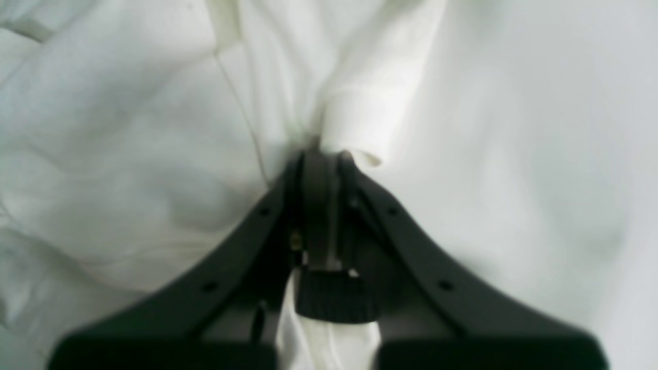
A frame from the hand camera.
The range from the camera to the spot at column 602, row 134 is 137 mm.
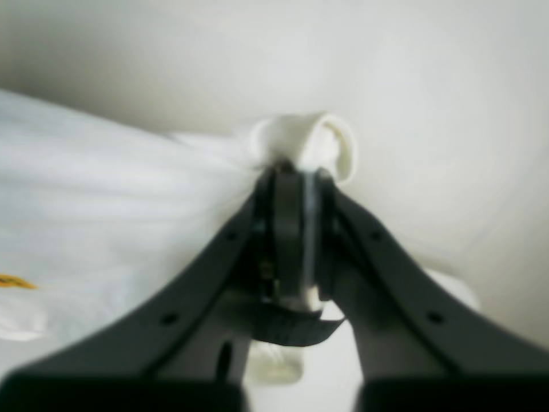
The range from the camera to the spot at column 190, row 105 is 551 mm.
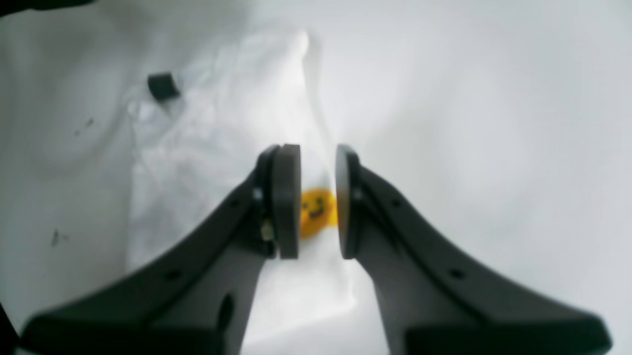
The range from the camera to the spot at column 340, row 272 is 198 mm.
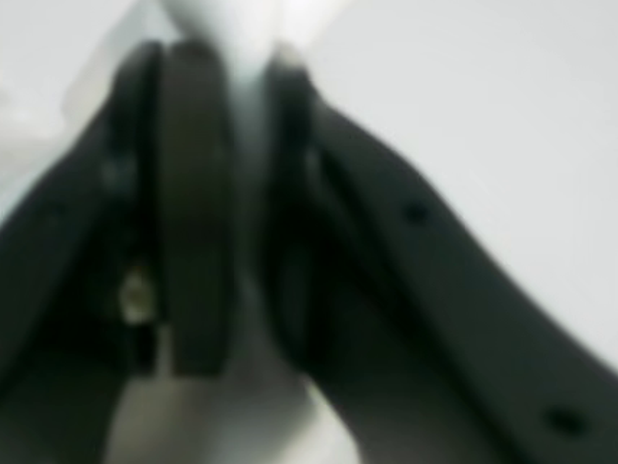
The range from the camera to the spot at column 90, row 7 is 416 mm.
